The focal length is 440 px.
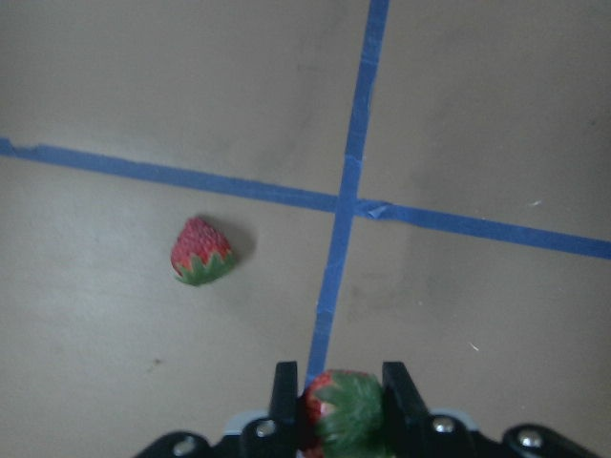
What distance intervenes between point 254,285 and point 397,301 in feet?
0.271

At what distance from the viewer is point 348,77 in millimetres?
236

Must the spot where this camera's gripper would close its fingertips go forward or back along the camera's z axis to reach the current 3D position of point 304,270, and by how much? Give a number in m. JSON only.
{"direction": "forward", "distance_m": 0.092}

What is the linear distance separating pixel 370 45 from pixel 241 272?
143mm

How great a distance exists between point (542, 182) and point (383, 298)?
108mm

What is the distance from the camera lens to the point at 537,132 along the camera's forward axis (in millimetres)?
238

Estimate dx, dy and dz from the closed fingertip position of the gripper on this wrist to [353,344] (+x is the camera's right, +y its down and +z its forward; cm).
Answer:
(1.5, 0.9, 9.8)

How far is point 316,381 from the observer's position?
14.6cm

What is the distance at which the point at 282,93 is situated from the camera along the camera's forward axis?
0.782 feet

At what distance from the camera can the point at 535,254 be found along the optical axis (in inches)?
9.77

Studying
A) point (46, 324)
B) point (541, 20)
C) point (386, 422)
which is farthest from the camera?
point (46, 324)

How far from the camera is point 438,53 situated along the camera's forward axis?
0.234m

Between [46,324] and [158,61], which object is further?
[46,324]

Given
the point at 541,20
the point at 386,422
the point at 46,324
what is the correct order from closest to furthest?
the point at 386,422 → the point at 541,20 → the point at 46,324

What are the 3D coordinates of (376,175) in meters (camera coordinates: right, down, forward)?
(0.038, -0.031, 0.243)

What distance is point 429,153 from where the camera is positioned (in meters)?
0.241

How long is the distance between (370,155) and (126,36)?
0.145m

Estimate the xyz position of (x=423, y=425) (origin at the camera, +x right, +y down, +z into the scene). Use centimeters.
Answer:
(3.0, 5.0, 11.4)

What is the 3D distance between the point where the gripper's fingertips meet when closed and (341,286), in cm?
9.7

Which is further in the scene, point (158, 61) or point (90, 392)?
point (90, 392)

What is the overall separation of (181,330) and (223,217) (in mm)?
72

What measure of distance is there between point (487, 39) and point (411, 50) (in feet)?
0.130

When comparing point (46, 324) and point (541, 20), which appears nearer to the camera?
point (541, 20)

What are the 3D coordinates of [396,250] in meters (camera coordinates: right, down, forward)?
(0.051, 0.011, 0.249)

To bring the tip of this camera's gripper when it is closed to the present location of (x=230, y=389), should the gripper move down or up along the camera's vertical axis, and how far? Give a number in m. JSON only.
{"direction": "down", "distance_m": 0.037}

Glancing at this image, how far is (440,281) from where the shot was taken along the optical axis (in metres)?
0.251

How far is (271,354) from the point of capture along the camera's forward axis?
0.260 m
